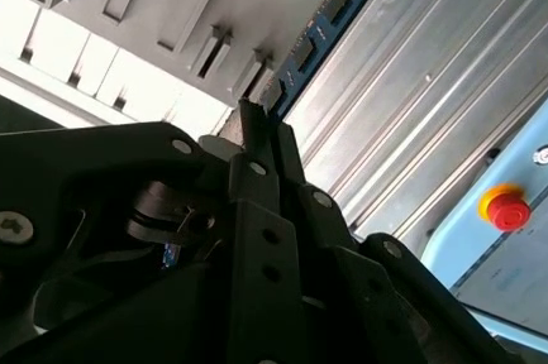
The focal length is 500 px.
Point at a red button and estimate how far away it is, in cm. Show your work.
Pixel: (508, 210)
Opposite edges: (496, 197), (521, 227)
Apparent span = √((521 − 496)² + (227 − 197)²) = 39 px
Actual span ≈ 3.0 cm
Depth = focal length × actual span / apparent span = 500 × 3.0 / 39 = 38.5 cm
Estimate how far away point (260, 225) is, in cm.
10.1
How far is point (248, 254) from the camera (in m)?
0.091
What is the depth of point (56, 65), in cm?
39.1
